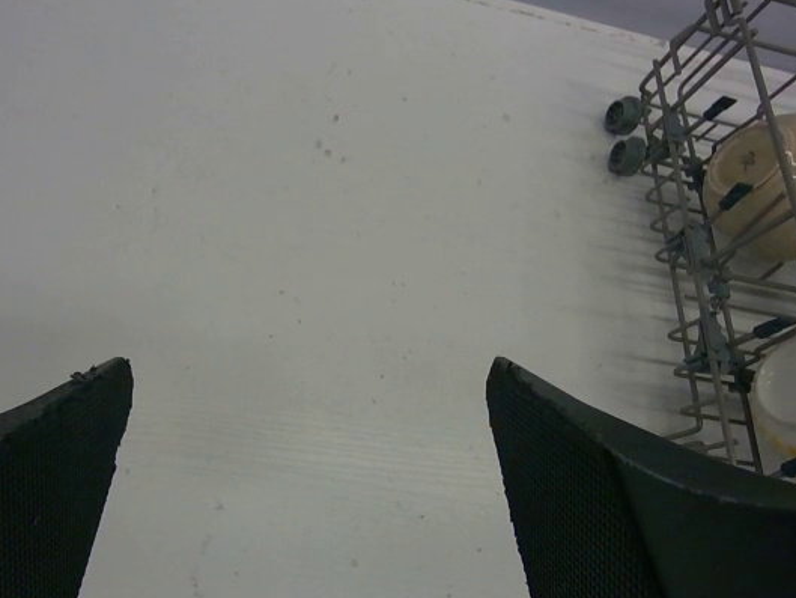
What left-right shift would put the TCP in line with the cream bowl @ (760, 184) (cm)? Answer in JSON. Count right as positive. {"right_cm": 31.6}
How far forward until the jaws are level with the cream bowl @ (760, 184) (cm)? Answer in JSON. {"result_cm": 25.7}
